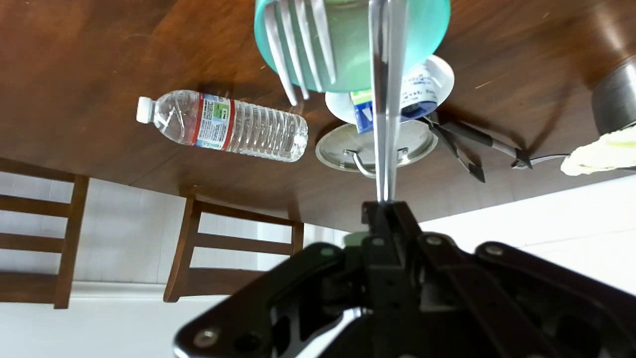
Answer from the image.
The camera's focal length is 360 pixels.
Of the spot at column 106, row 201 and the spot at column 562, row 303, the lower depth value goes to the spot at column 562, row 303.
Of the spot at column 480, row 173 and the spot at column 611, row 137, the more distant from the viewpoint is the spot at column 480, row 173.
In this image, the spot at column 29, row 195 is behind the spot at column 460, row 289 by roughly 93.0 centimetres.
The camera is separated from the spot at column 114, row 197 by 118.8 centimetres.
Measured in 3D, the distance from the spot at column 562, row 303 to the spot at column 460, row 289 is 3.2 centimetres.
